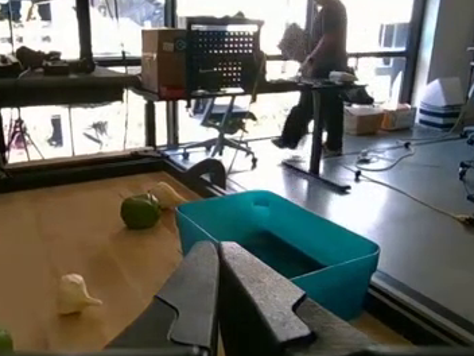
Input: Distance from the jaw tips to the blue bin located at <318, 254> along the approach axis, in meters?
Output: About 0.302 m.
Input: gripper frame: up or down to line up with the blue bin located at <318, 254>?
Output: Down.
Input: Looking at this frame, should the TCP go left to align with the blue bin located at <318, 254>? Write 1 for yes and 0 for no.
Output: 0
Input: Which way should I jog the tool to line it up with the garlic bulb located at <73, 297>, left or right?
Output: Left.
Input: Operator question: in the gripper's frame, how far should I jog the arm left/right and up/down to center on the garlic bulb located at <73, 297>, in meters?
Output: 0.109 m to the left / 0.177 m down.
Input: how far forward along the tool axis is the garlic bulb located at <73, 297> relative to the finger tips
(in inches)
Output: About 9.4 in.
